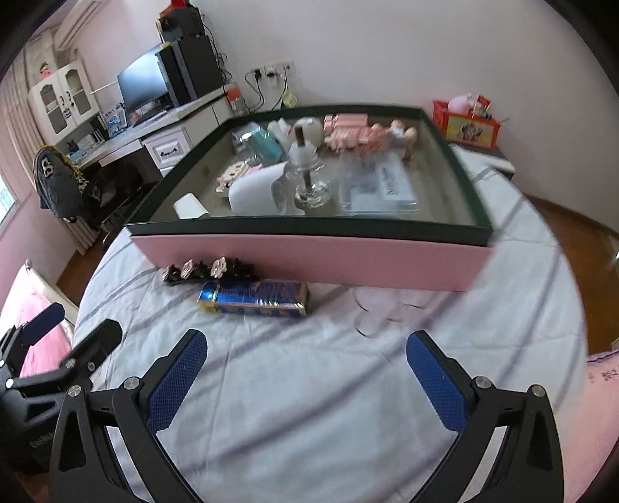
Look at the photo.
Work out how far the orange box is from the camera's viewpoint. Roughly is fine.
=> Approximately 765 millimeters.
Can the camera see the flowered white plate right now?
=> No.
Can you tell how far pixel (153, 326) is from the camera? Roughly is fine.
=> Approximately 163 millimeters.
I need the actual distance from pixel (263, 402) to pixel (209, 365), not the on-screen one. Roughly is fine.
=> Approximately 45 millimeters.
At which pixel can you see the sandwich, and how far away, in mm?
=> Not in frame.
